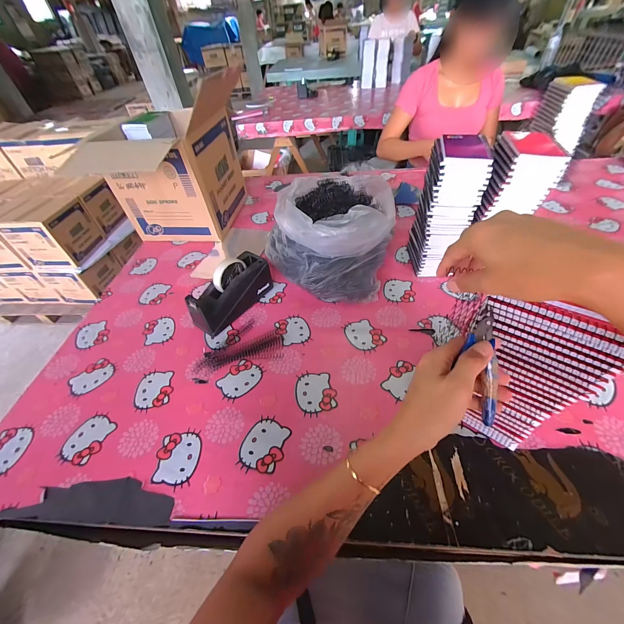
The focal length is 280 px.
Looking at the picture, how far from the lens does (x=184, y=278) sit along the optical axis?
824 mm

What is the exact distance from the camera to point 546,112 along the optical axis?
36.96 inches

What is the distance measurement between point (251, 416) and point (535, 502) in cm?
45.0

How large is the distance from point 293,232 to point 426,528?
573mm

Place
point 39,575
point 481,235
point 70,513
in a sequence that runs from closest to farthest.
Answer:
point 481,235 < point 70,513 < point 39,575

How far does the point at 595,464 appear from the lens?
428 mm

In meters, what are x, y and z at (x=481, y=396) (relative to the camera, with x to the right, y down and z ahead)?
(0.184, 0.093, 0.306)

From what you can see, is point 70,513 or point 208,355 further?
point 208,355

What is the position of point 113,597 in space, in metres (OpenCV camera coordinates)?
(-0.730, 1.051, 1.034)

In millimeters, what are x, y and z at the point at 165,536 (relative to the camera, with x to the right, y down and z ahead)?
(-216, 333, 417)

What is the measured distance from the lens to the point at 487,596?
96.6cm

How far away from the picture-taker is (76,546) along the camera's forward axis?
45.02 inches

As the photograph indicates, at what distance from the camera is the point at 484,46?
1022mm

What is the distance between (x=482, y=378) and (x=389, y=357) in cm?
27.3

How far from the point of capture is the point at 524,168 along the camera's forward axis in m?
0.516

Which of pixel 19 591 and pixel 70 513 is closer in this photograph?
pixel 70 513

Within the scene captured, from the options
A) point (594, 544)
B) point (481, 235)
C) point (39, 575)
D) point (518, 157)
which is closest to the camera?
point (481, 235)

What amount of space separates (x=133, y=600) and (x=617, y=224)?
2.053 metres

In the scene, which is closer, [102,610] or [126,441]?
[126,441]

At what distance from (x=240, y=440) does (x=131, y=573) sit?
1.109 m

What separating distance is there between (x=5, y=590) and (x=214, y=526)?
1.383m

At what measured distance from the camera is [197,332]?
26.07 inches

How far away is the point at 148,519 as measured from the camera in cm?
41.8
